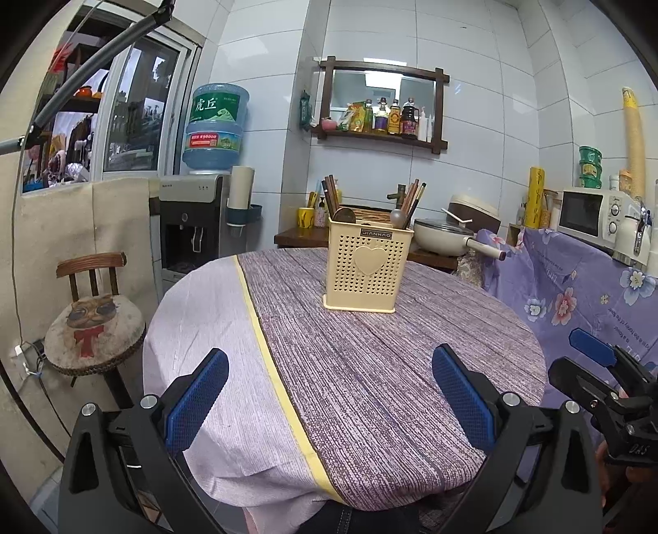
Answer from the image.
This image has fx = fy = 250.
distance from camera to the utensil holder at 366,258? 412 millimetres.
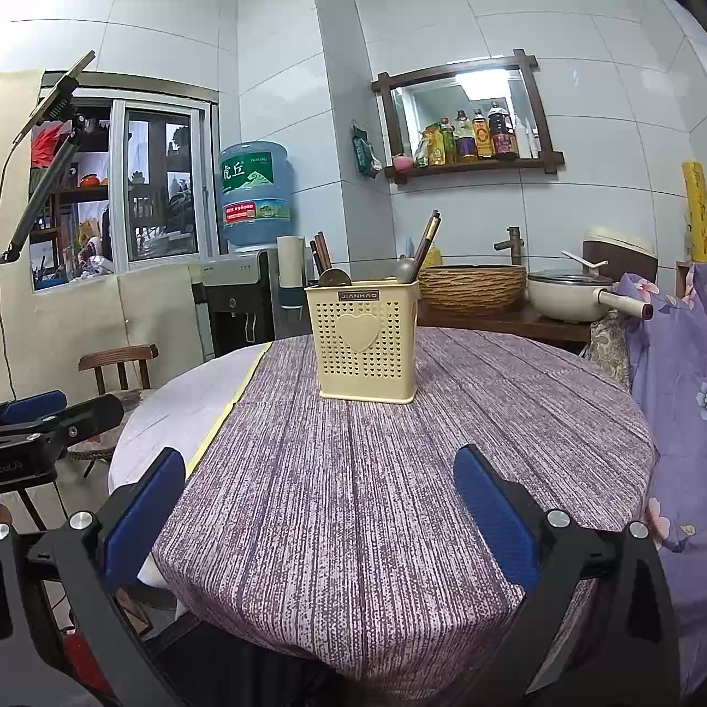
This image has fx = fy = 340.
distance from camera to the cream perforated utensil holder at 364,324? 414 millimetres.
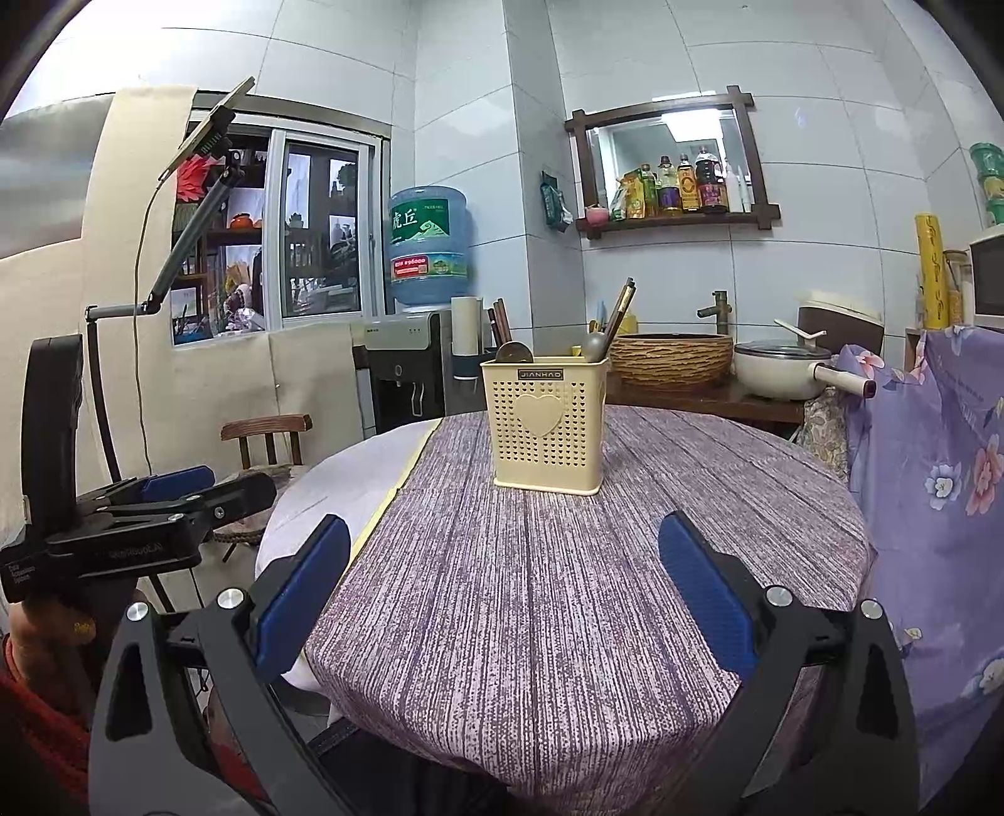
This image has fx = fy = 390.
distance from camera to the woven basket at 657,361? 942 millimetres.
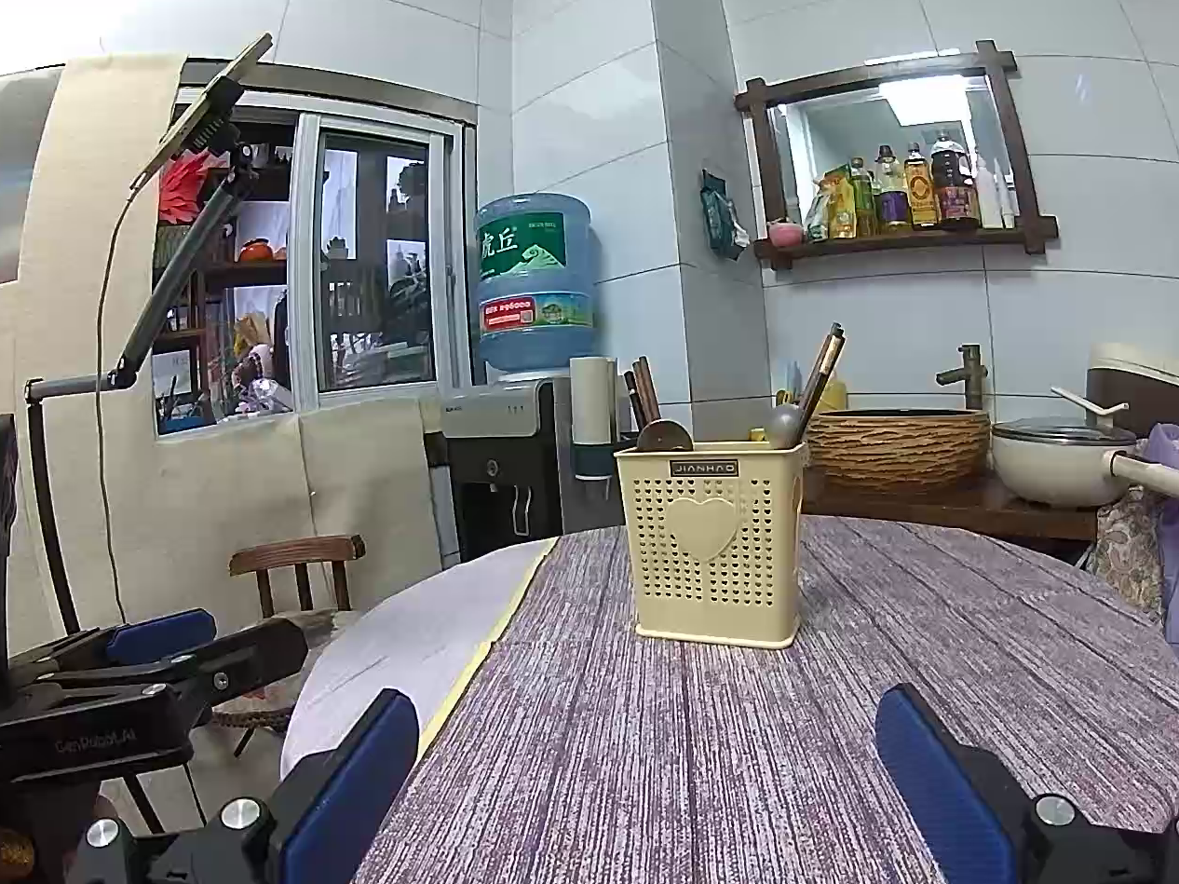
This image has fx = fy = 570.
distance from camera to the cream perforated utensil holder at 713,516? 425 millimetres.
